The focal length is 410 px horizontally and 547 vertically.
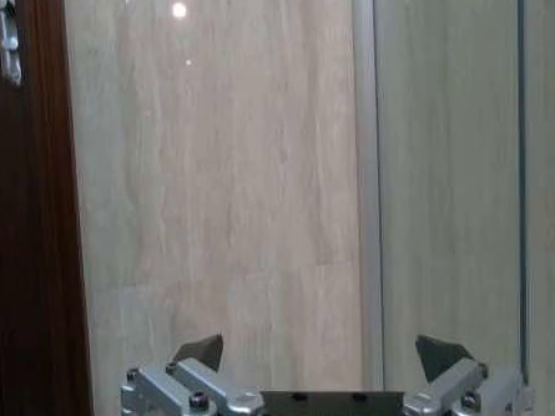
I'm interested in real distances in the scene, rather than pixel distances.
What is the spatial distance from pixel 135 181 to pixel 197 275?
16.3 cm

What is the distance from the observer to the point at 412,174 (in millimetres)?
723

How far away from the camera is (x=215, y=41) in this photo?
0.727m

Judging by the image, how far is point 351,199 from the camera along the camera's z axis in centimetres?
77.0

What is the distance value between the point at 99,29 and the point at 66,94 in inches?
3.87

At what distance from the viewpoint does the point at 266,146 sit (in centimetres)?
74.5

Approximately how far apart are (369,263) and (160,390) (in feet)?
2.076

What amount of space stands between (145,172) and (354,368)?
1.552 ft

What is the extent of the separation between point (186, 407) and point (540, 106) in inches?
16.14

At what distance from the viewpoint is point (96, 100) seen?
701 millimetres

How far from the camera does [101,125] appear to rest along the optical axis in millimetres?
703

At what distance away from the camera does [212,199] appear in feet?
2.406

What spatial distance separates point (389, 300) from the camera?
739 mm

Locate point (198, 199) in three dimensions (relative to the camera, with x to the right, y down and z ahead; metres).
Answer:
(-0.138, -0.010, 0.730)

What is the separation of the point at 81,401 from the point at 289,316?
1.214 feet

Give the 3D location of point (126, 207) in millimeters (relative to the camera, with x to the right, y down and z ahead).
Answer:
(-258, 0, 713)

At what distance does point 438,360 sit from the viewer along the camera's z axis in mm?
182

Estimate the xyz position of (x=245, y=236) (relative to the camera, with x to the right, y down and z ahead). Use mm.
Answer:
(-58, 39, 743)
